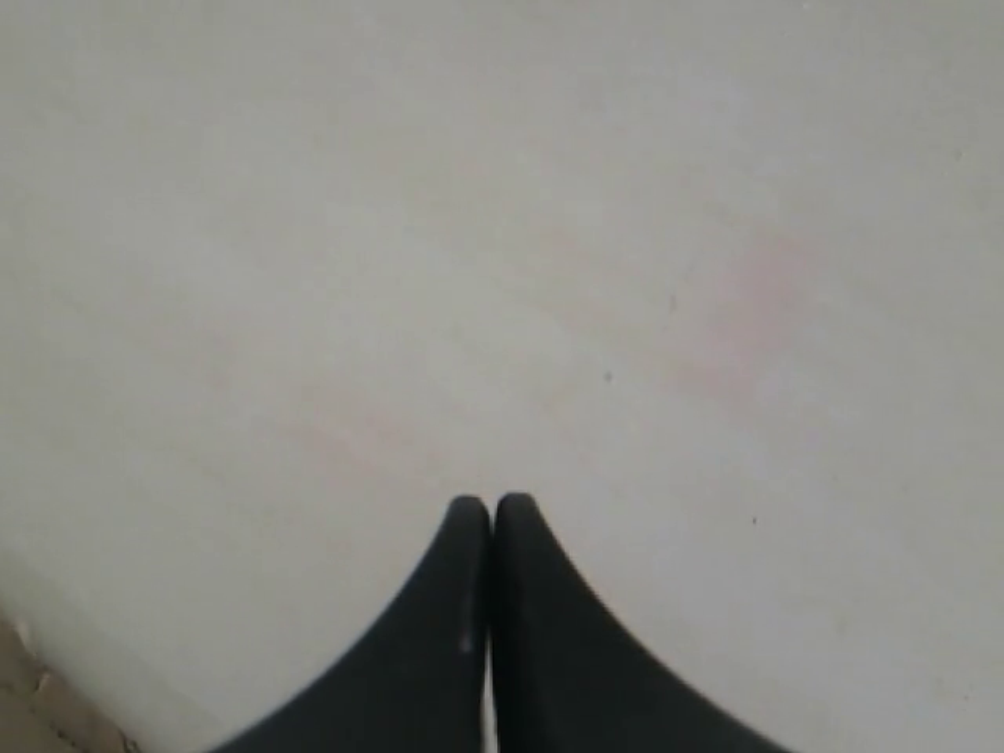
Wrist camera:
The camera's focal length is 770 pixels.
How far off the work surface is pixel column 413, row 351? 0 mm
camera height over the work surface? 338 mm
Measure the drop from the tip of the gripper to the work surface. 215 mm
